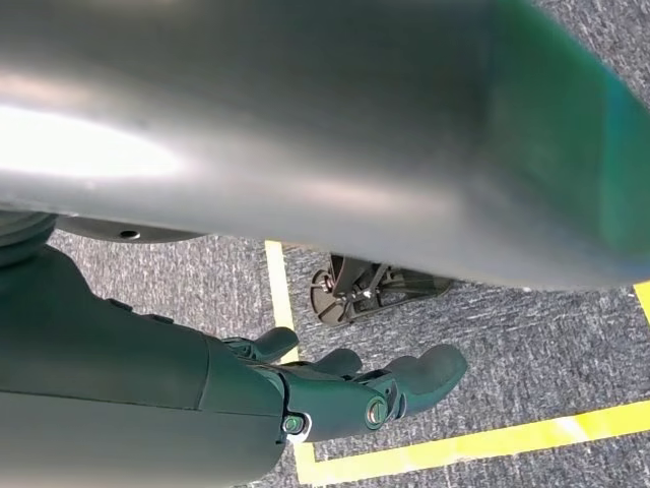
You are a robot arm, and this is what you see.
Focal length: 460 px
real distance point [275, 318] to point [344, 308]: 15 cm
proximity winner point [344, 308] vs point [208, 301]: point [344, 308]
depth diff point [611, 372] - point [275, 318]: -26 cm
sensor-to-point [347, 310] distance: 80 cm
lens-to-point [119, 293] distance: 108 cm
